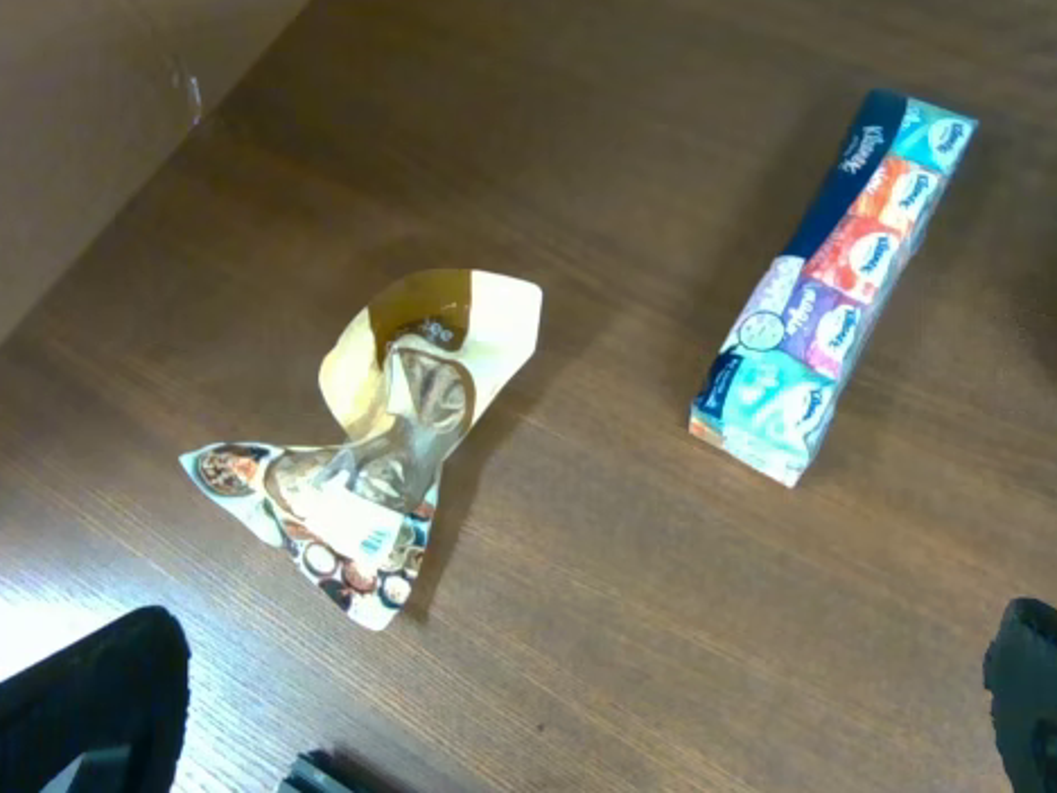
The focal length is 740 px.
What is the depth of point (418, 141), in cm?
55.6
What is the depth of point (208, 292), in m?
0.51
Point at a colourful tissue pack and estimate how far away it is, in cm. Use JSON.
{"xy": [764, 407], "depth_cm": 39.8}
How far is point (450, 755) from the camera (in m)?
0.40
